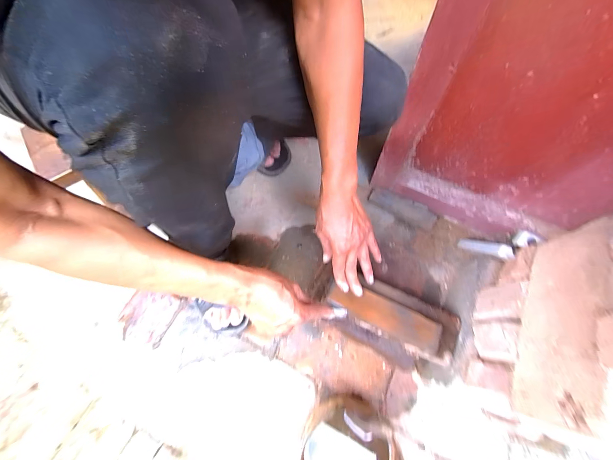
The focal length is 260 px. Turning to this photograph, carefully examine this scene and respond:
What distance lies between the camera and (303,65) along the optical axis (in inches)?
13.78

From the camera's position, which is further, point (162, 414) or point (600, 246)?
point (162, 414)

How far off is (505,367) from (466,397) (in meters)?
0.214

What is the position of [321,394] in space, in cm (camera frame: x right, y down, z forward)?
(2.9, 32.2, 51.5)

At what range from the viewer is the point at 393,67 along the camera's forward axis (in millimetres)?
398

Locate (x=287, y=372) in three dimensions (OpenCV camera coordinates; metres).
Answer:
(-0.039, 0.290, 0.535)

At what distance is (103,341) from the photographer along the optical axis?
56.7 cm

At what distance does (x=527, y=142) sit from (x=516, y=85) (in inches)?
4.67

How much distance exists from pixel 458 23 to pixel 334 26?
16.3 centimetres

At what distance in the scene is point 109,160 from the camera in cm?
18.4

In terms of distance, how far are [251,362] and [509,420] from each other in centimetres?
46.5

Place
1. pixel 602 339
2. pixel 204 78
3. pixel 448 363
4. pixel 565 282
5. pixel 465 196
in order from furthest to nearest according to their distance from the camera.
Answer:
pixel 465 196
pixel 448 363
pixel 565 282
pixel 602 339
pixel 204 78

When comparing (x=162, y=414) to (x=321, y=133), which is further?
(x=162, y=414)

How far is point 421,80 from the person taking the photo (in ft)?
1.361

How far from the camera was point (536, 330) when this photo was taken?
0.318 m

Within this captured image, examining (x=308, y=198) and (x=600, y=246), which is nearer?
(x=600, y=246)

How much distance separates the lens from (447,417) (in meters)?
0.499

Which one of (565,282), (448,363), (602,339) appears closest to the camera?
(602,339)

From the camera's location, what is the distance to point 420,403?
0.507m

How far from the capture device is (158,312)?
1.924ft

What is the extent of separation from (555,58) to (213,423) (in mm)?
820

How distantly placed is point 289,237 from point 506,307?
0.442 metres

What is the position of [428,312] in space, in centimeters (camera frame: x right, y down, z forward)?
(21.6, 14.6, 46.6)
